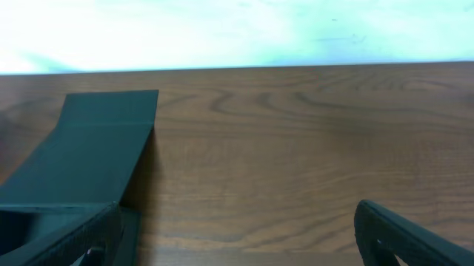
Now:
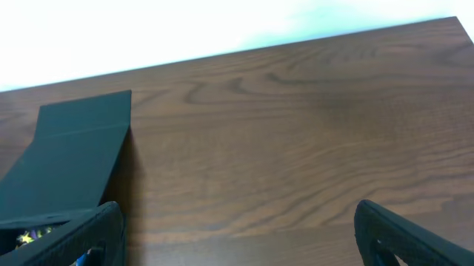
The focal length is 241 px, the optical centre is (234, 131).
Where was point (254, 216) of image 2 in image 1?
[269, 233]
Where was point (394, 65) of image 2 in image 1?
[422, 101]
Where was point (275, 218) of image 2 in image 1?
[290, 238]
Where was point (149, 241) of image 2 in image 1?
[161, 244]
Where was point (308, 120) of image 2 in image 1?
[332, 143]
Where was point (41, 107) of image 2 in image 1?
[67, 95]
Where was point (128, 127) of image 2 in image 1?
[152, 126]
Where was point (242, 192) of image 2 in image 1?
[259, 207]
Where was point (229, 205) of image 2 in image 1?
[245, 219]
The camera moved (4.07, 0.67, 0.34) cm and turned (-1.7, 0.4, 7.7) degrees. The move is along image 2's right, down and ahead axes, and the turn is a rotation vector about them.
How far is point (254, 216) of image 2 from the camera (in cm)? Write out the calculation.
In image 1: (269, 233)
Lens distortion: small
Corrected for the turn = (269, 233) rotated by (1.7, -0.4, -7.7) degrees = (280, 219)
Shift in x = 280 - 254 = 26 px
Pixels from centre = 280 - 234 = 46 px
Depth = (focal length · move right - pixels from centre · move ahead) / shift = (241 · 4.07 - 46 · 0.34) / 26 = (980.87 - 15.64) / 26 = 965.23 / 26 = 37.1 cm
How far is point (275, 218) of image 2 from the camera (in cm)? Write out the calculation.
In image 1: (290, 238)
Lens distortion: small
Corrected for the turn = (290, 238) rotated by (1.7, -0.4, -7.7) degrees = (301, 221)
Shift in x = 301 - 275 = 26 px
Pixels from centre = 301 - 234 = 67 px
Depth = (focal length · move right - pixels from centre · move ahead) / shift = (241 · 4.07 - 67 · 0.34) / 26 = (980.87 - 22.78) / 26 = 958.09 / 26 = 36.8 cm
